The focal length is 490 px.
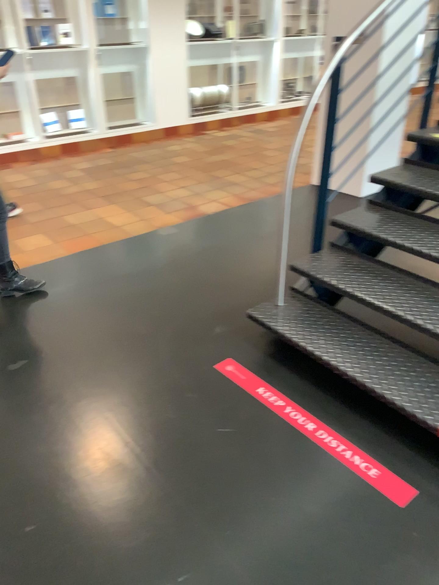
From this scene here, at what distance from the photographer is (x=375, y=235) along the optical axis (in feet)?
7.85

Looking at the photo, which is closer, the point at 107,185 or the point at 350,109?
the point at 350,109

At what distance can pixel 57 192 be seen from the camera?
458cm

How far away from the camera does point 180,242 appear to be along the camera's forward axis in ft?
11.9

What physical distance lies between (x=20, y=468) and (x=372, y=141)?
3.66 metres

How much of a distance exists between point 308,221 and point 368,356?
1931 millimetres

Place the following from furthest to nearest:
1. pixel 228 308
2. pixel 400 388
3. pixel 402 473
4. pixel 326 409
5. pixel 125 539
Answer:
pixel 228 308
pixel 326 409
pixel 400 388
pixel 402 473
pixel 125 539

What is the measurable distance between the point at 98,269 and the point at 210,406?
1.51m

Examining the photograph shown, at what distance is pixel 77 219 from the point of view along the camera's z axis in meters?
4.01

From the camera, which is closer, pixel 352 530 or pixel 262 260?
pixel 352 530

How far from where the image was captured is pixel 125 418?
2014 mm

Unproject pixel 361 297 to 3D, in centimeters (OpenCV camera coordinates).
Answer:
(66, 5, 223)

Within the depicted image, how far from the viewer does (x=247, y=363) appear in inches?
91.7

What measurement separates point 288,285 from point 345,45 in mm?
1136

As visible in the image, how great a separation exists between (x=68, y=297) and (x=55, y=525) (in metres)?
1.54

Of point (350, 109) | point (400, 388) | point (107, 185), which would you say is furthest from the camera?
point (107, 185)

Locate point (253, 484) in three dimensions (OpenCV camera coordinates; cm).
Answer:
(12, 70, 172)

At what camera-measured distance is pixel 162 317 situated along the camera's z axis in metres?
2.70

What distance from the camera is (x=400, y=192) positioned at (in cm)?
267

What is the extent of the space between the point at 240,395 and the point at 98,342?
817mm

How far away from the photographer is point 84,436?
6.30 ft

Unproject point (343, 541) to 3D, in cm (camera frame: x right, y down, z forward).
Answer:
(39, 80, 153)

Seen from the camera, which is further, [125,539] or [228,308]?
[228,308]
